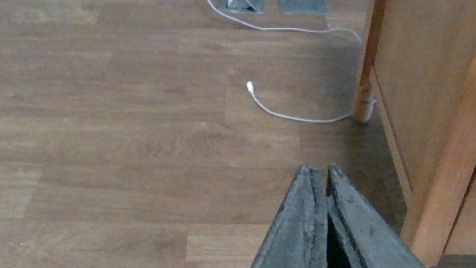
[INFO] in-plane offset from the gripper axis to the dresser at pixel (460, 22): Right 17.3 cm / down 12.3 cm
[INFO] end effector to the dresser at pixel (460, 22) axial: 36.5 cm
